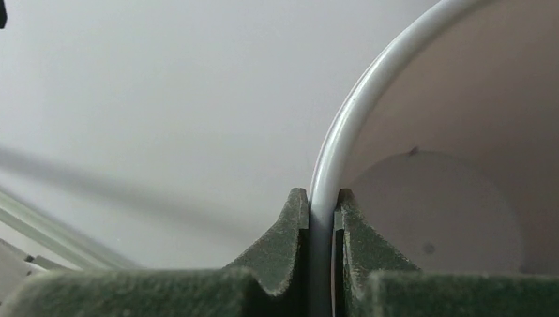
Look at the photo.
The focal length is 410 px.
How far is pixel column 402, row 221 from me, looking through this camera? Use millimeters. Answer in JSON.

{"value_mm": 192}

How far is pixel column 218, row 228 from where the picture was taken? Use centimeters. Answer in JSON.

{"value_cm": 70.8}

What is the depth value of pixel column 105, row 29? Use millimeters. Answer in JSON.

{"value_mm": 617}

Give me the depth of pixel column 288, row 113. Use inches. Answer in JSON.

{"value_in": 23.5}

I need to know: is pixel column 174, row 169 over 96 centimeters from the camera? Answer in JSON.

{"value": false}

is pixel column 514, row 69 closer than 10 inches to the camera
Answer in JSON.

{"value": true}

